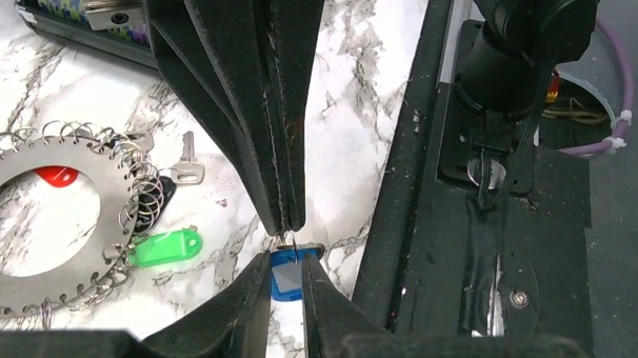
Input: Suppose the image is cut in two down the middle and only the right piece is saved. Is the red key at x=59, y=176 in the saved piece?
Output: no
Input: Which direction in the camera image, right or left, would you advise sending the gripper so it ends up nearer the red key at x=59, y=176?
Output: left
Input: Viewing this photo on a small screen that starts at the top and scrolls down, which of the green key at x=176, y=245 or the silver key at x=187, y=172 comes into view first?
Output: the silver key
